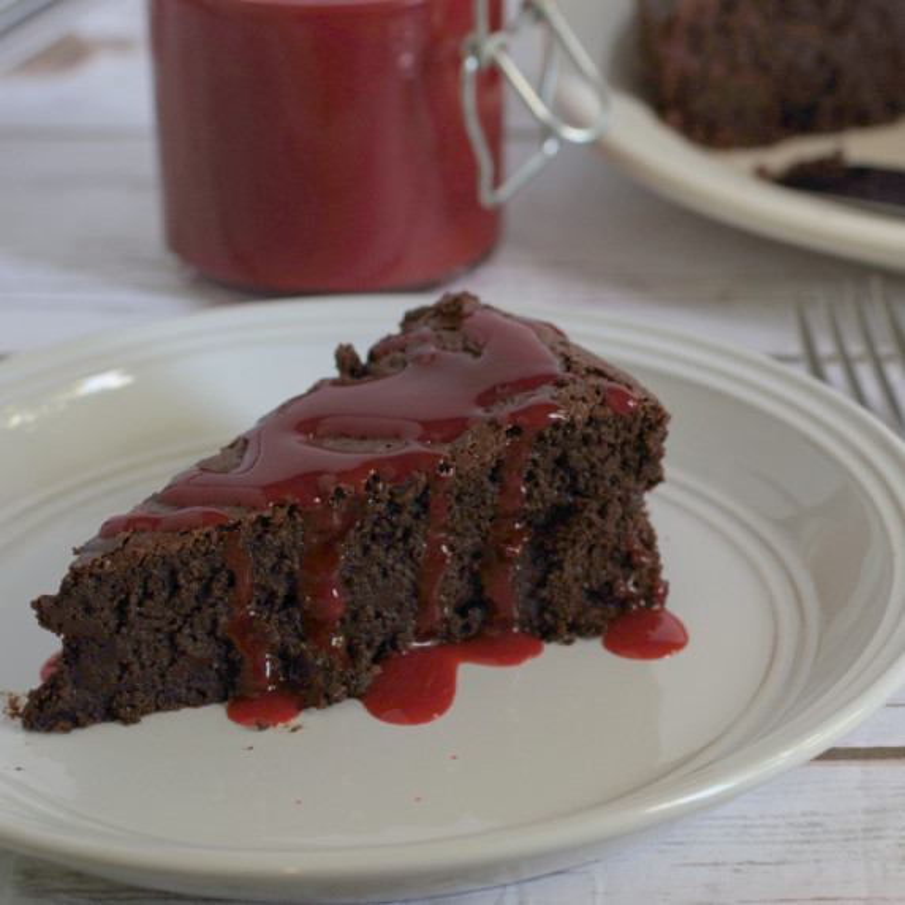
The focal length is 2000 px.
What is the depth value of the flourless chocolate cake seen at (374,526)? I need it in centimetres. Round it. Answer in JSON. -> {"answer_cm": 33}
At what distance from the camera does the spot at pixel (367,117) appear? I need it in centimetres. Round it. Answer in JSON. -> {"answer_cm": 42}
distance from camera to the spot at pixel (43,685)? I need it in centimetres. Round it. Answer in JSON. -> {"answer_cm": 31}
What depth would a depth sensor at the camera report for the spot at pixel (636,401)? I need it in centimetres. Round it. Answer in JSON. -> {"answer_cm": 34}
Compute the depth of the spot at pixel (0,692) in camera coordinates. I need it in centimetres. Round it. Answer in JSON. -> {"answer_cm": 32}
Next, the distance between the spot at pixel (43,685) and the flourless chocolate cake seen at (374,526). I need it in centimetres. Round it. Answer in JSON. -> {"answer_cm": 6}
